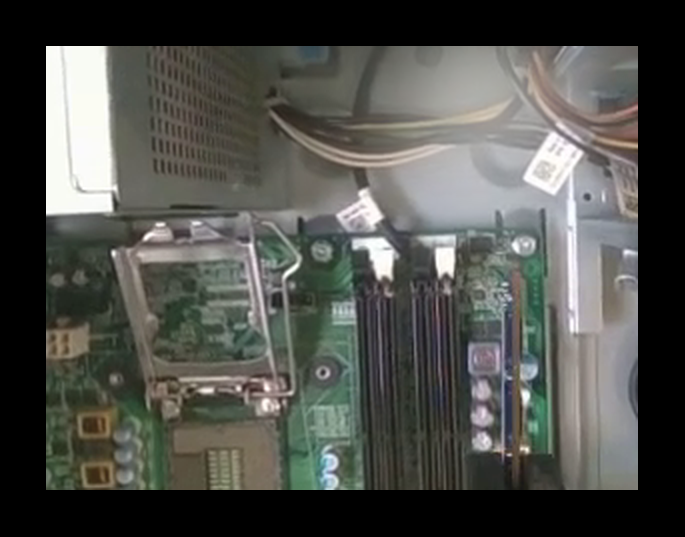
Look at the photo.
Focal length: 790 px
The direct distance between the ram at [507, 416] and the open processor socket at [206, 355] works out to 11.0 centimetres.
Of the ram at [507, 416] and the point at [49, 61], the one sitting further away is the ram at [507, 416].
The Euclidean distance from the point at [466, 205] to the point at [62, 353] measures 15.2 centimetres.
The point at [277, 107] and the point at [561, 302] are 12.4 centimetres apart.
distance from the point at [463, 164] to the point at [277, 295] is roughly 8.2 centimetres
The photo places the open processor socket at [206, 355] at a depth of 29.4 centimetres.
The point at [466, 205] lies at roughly 28.9 centimetres from the camera.
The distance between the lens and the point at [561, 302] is 28.7 centimetres.
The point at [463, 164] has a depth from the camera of 28.8 centimetres.
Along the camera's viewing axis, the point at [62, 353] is 29.2 centimetres out.
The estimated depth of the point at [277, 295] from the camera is 28.0 centimetres.
